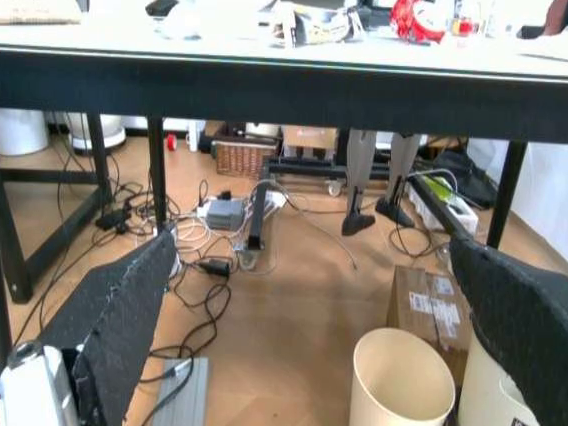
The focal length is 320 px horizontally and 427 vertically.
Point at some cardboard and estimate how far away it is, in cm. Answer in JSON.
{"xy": [297, 136], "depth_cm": 214.1}
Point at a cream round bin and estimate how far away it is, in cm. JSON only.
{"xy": [402, 403], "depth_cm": 85.2}
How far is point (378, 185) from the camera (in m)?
2.213
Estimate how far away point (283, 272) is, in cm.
147.1
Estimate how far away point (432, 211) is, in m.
1.726
